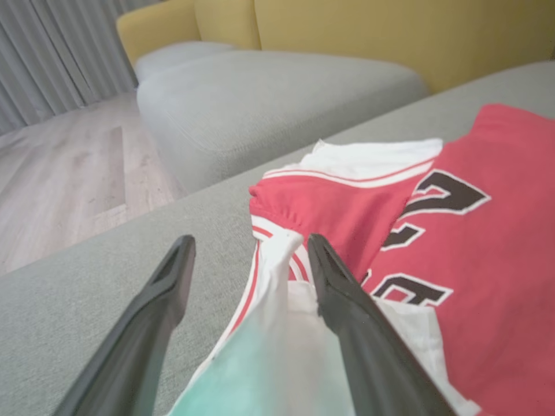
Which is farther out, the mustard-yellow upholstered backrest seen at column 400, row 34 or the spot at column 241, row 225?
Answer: the mustard-yellow upholstered backrest seen at column 400, row 34
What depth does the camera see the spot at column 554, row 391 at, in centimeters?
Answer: 11.9 centimeters
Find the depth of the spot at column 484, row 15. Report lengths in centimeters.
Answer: 57.6 centimeters
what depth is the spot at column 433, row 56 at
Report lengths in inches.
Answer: 26.5 inches
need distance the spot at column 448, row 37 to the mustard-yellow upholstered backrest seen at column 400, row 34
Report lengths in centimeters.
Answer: 12.9 centimeters
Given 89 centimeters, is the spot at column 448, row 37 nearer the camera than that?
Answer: yes
